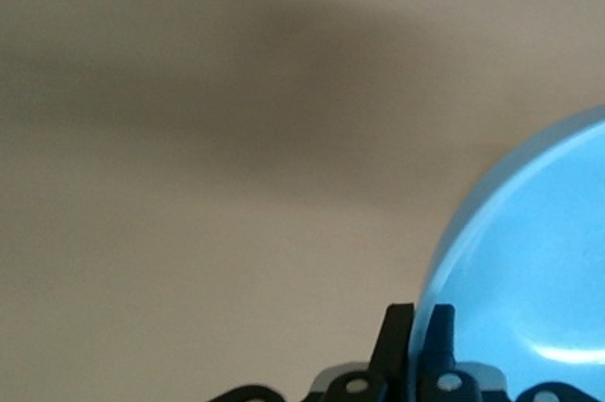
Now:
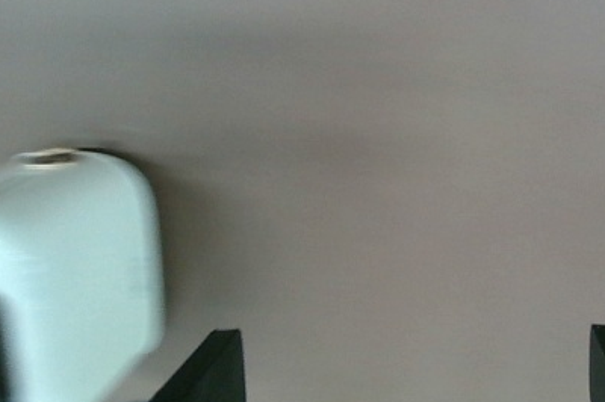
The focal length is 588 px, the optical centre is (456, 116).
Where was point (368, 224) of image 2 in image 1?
out of view
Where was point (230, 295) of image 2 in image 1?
out of view
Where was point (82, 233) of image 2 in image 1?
out of view
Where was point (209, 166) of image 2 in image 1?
out of view
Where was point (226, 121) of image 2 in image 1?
out of view
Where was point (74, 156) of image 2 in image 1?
out of view
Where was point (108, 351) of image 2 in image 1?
out of view
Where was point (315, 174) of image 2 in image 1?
out of view
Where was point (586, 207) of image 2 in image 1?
[55, 146]
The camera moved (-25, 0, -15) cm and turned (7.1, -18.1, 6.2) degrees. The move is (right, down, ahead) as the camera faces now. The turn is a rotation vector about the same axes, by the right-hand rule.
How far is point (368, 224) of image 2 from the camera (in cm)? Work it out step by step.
Same point in image 1: out of view, so can't triangulate
Depth ≈ 59.2 cm
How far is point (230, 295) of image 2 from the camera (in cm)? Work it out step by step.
Same point in image 1: out of view, so can't triangulate
Depth ≈ 62.3 cm
